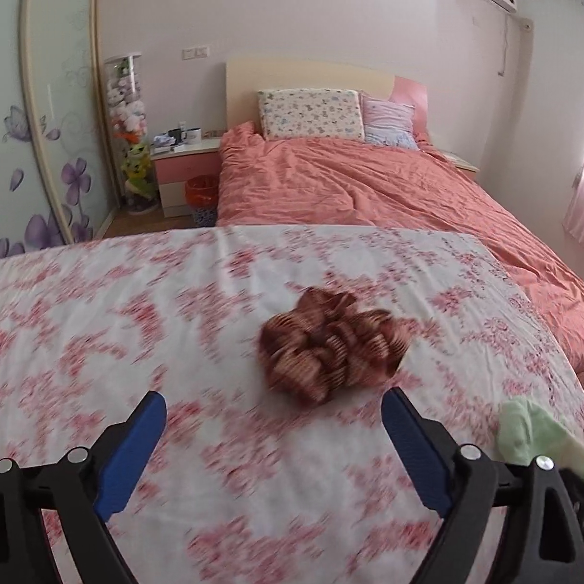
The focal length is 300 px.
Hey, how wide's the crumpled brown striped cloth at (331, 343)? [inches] 3.2
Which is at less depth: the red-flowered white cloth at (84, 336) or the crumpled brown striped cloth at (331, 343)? crumpled brown striped cloth
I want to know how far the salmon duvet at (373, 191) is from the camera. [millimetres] 1074
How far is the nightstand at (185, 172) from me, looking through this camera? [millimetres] 1587
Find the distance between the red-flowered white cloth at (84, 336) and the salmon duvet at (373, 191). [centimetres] 114.9
